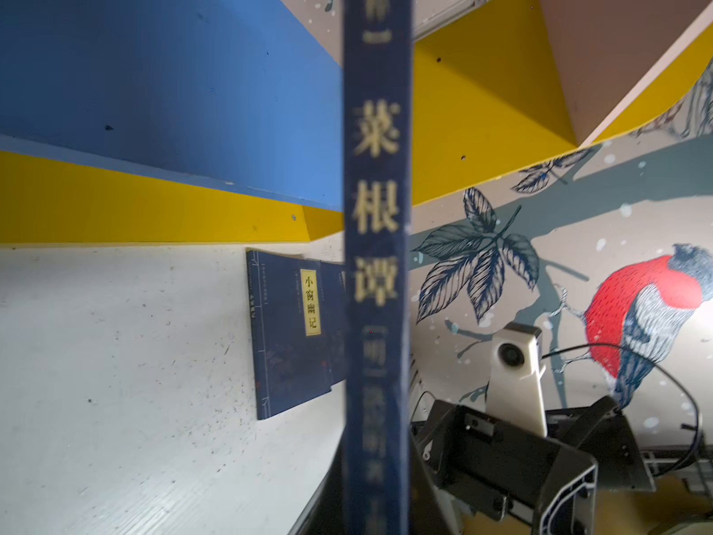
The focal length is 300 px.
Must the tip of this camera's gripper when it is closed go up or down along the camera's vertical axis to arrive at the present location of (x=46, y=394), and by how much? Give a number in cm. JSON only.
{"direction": "down", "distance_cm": 2.8}

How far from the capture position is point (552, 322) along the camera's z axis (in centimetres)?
67.1

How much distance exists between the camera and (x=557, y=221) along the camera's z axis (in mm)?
638

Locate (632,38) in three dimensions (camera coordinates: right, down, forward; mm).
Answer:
(182, -141, 184)

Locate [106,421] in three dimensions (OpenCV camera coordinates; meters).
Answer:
(-0.180, 0.104, 0.232)

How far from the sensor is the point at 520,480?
0.235 meters

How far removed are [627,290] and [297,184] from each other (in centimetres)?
71.8

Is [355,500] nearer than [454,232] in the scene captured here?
Yes

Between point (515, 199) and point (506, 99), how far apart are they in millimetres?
364

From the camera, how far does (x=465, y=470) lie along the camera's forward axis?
0.864ft

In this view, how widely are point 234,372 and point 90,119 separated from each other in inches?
10.21

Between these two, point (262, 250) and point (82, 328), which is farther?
point (262, 250)

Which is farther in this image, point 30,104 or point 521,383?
point 521,383

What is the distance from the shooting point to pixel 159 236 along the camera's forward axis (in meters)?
0.283

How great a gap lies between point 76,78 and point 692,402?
98.9 centimetres

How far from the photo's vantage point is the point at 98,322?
0.790 feet

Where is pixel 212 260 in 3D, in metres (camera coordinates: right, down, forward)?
(-0.156, -0.008, 0.340)

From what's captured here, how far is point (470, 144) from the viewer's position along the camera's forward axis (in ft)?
1.247

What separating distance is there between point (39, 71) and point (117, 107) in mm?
25

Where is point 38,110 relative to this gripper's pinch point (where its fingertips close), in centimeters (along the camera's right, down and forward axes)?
(-12.0, -10.2, 2.0)

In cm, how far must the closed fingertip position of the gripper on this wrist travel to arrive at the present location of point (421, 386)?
80.6

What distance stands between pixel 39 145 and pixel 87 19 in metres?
0.063

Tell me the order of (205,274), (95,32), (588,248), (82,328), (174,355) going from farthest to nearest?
(588,248) > (205,274) > (174,355) > (82,328) > (95,32)

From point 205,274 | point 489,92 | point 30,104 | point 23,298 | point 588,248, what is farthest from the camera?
point 588,248

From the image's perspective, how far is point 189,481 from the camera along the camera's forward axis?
0.886 feet

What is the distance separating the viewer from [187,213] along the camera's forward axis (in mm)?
312

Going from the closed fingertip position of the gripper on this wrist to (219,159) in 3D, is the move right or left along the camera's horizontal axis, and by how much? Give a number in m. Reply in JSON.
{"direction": "left", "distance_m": 0.088}
